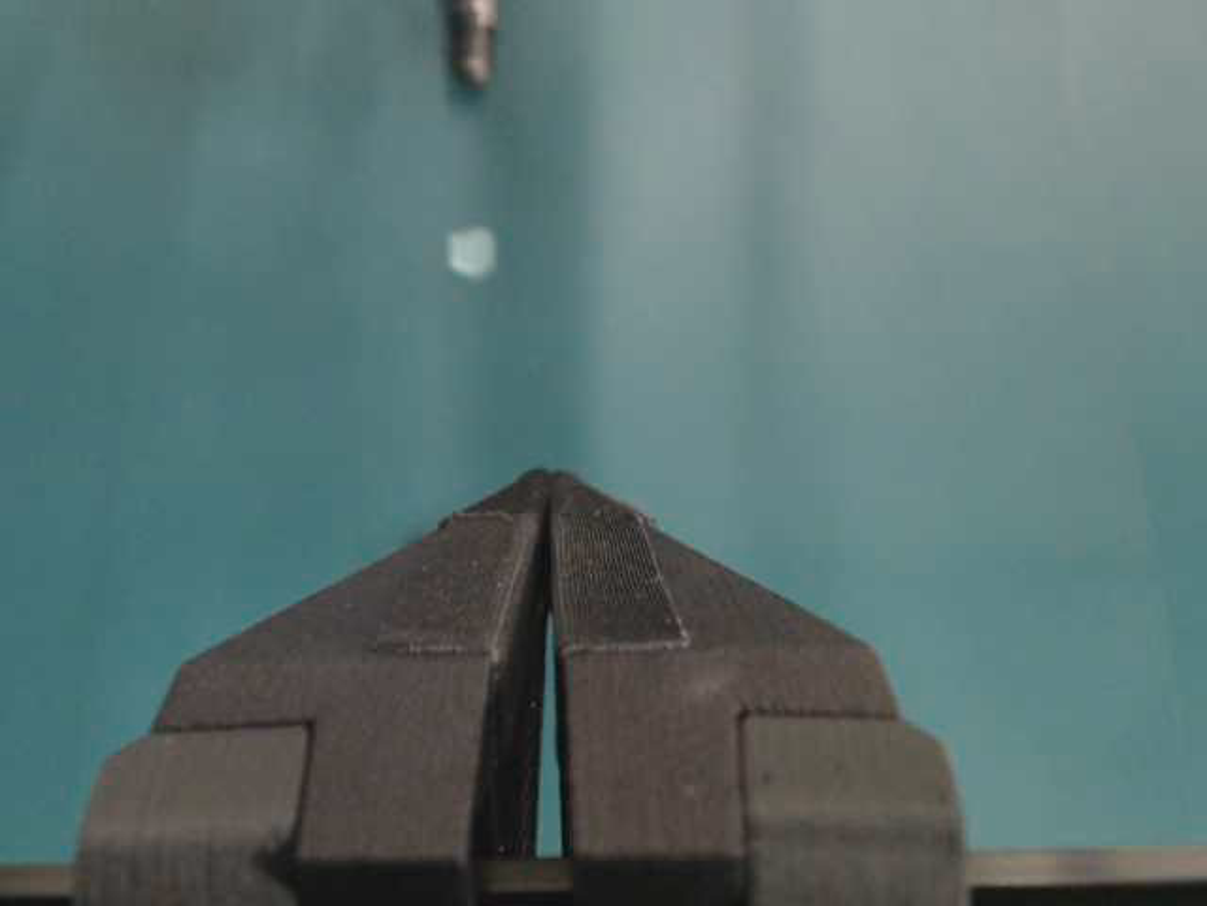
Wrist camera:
How wide must the gripper open to fit around the chip? Answer in inches.
0.5 in.

Distance of the shaft seen at (474, 38) relative to the chip seen at (474, 251)? Answer in inches.
2.7 in.

How far does the camera sit from the chip? Answer in inches.
12.8 in.

